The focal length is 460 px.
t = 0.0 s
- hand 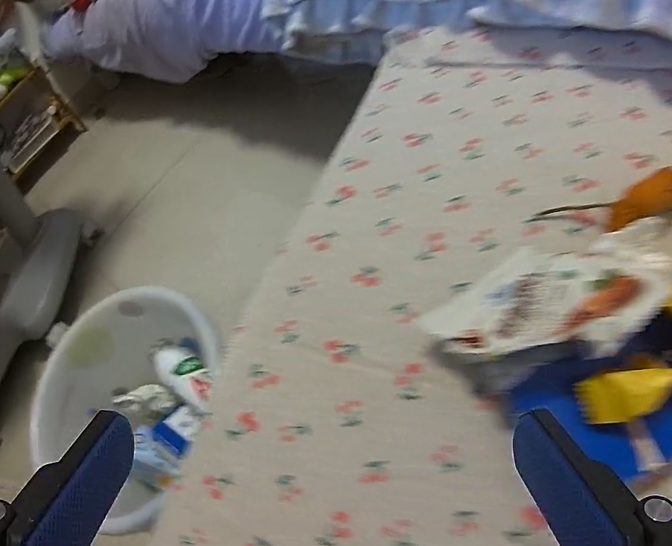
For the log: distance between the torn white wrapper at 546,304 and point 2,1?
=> approx 90.3 cm
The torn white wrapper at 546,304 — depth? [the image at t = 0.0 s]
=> Around 18.2 cm.
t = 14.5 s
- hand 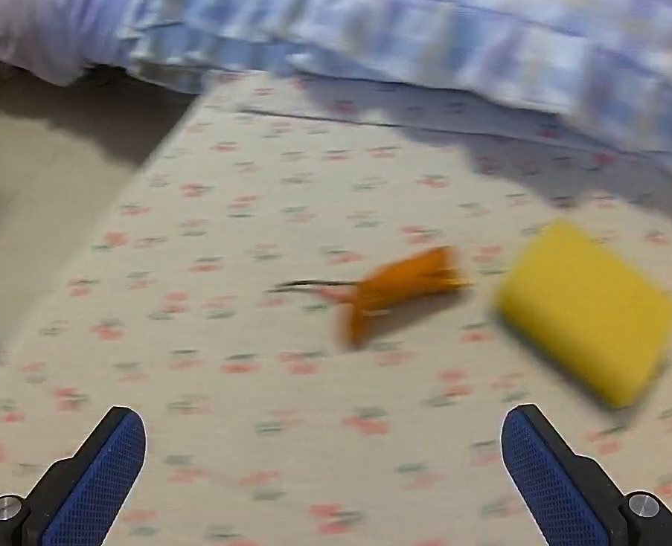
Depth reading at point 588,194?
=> Maybe 26.6 cm.
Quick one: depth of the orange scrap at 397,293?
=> About 21.0 cm from the camera.
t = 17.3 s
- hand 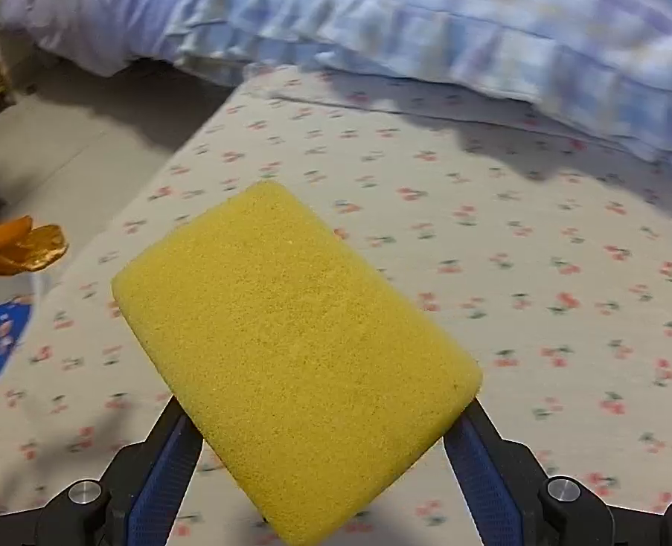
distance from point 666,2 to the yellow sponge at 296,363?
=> About 35.3 cm, straight-line.
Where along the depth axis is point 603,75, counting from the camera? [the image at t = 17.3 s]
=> 26.5 cm, roughly.
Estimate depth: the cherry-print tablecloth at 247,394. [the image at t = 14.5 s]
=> The depth is 20.7 cm.
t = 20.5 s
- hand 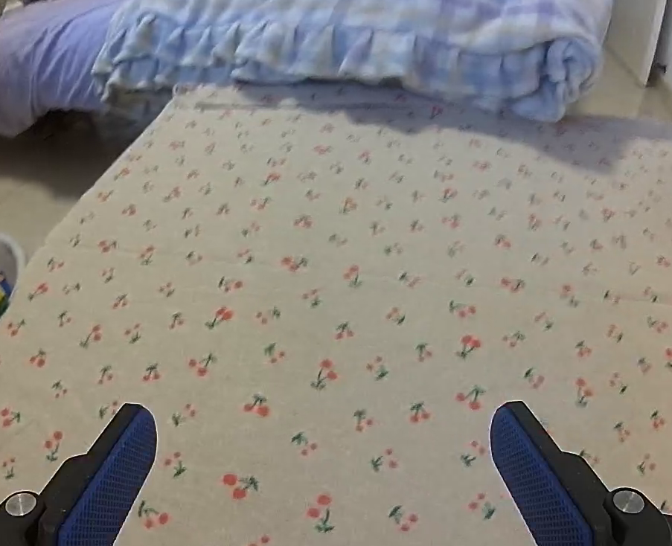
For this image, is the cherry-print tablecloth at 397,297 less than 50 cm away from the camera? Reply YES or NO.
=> YES.
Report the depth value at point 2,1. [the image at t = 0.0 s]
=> Roughly 53.6 cm from the viewpoint.
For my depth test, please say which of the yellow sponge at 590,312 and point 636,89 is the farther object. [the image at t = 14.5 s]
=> That's point 636,89.
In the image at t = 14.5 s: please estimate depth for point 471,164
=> 28.8 cm, roughly.
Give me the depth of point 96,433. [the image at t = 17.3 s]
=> About 22.4 cm.
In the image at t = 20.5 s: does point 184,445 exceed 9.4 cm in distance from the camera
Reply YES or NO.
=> YES.
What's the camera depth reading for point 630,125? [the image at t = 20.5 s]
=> About 49.6 cm from the camera.
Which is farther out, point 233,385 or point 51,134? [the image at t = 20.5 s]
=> I think point 51,134.
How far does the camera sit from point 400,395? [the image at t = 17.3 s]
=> Depth: 9.6 cm.
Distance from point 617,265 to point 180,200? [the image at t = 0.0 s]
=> Around 89.3 cm.
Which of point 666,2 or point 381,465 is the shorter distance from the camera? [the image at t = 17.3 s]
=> Point 381,465.
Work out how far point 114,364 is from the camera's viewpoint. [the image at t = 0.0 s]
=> The depth is 36.8 cm.
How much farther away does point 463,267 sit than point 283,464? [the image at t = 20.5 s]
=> 10.1 cm more distance.
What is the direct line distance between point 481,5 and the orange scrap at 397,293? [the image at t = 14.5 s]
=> Just about 18.9 cm.
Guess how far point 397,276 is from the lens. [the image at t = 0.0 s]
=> Depth: 25.1 cm.
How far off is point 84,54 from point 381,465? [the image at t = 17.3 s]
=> Roughly 126.8 cm.
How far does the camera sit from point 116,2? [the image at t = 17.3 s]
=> The depth is 73.0 cm.
